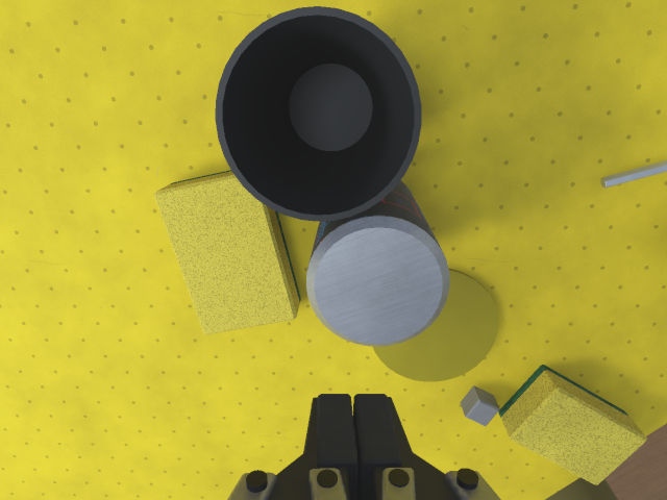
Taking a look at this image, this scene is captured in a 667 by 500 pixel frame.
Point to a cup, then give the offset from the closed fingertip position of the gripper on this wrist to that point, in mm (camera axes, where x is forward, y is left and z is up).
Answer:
(318, 114), offset (161, 15, 139)

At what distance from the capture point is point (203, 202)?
0.289 m

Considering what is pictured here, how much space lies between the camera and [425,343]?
1.138ft

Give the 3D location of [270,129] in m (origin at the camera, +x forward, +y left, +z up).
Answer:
(0.250, 0.035, 0.067)

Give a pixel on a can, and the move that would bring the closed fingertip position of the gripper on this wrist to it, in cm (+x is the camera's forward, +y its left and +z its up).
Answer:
(378,273), offset (7.0, -1.5, 4.1)

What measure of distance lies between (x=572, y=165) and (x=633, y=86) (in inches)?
2.23

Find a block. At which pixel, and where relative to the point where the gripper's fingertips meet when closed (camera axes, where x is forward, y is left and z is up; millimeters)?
(479,405), offset (216, -108, -69)

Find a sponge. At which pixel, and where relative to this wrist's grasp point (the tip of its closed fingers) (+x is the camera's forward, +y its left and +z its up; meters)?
[229,253], offset (0.170, 0.075, 0.049)

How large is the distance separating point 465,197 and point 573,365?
0.543 feet

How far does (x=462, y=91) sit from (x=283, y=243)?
156mm

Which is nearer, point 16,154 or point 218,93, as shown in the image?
point 218,93

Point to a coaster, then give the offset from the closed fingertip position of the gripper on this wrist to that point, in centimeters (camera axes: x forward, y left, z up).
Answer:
[448, 335], offset (21.3, -8.3, -1.5)

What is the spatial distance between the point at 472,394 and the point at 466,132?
203 mm

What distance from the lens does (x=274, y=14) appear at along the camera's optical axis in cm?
27.6

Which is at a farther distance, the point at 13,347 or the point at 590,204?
the point at 13,347

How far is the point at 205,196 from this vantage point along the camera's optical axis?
0.287m

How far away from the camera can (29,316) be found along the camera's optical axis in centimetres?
35.8

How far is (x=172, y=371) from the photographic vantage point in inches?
14.60

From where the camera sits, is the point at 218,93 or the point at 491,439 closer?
the point at 218,93

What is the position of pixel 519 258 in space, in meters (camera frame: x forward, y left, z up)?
(0.324, -0.134, -0.006)

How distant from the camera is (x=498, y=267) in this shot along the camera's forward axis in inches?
12.87

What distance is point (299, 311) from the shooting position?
34.7 cm
